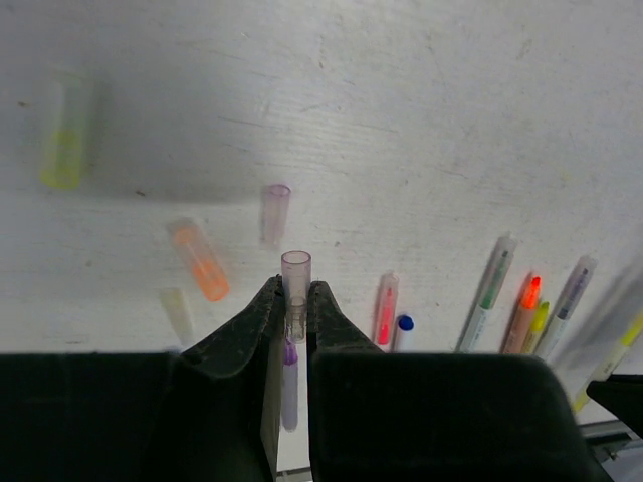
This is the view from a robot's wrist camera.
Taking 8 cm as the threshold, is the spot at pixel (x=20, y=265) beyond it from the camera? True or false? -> True.
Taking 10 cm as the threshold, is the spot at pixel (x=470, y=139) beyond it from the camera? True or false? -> True.
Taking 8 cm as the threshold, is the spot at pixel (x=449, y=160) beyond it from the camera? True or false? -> True.
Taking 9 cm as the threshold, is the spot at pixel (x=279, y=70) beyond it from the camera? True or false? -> True.
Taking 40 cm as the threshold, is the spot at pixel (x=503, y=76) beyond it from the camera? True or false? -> False.
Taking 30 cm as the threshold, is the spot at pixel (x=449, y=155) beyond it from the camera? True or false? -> False.
